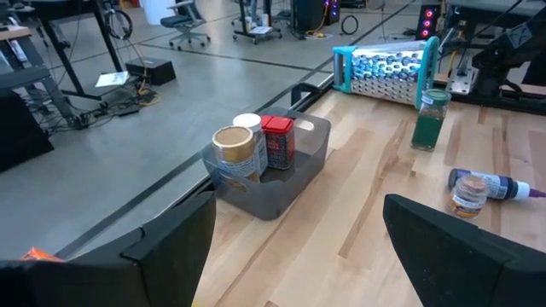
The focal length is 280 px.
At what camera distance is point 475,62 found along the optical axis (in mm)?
587

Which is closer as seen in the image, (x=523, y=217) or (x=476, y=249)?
(x=476, y=249)

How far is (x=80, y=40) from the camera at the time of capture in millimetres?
3647

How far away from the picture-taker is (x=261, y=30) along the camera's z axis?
339.4cm

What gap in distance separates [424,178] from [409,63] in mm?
263

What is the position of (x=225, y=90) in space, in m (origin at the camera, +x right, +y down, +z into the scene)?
(-0.444, -0.582, 2.461)

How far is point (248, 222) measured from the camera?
1.222ft

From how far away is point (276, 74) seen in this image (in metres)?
2.58

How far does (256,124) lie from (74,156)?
7.073 ft

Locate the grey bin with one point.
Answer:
[286, 184]

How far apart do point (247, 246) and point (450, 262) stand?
0.30 metres

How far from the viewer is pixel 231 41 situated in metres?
3.38

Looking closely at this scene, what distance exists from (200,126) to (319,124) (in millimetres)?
1777

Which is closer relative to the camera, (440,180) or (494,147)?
(440,180)

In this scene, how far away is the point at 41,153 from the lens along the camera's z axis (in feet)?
6.77

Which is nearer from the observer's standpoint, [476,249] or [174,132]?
[476,249]

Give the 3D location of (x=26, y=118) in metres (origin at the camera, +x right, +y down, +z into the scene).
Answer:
(-1.776, -0.266, 1.952)

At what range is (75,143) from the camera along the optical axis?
2114mm
